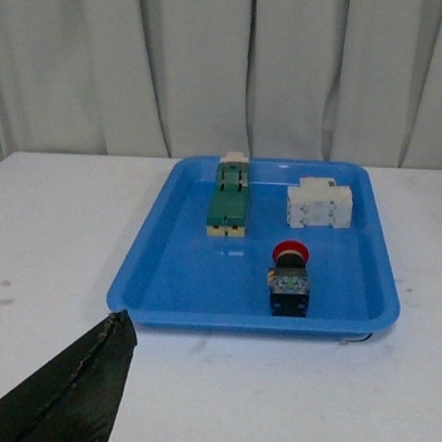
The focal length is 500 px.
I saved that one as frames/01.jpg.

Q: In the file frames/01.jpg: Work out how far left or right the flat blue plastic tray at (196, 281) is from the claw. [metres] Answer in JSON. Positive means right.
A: {"right_m": -0.10}
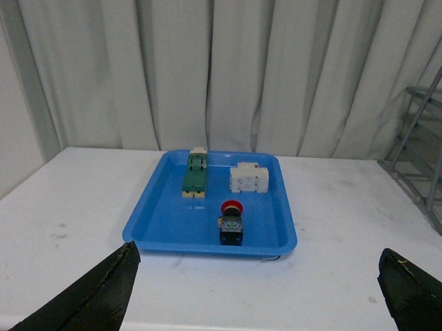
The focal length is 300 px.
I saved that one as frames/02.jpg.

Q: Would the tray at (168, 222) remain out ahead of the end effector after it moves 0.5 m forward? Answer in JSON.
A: {"result": false}
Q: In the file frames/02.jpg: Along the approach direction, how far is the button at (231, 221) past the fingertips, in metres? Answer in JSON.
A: {"result_m": 0.30}
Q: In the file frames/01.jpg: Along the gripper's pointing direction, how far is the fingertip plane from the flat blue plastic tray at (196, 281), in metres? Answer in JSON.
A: {"result_m": 0.33}
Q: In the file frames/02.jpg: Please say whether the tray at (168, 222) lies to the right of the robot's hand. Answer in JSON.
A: {"result": false}
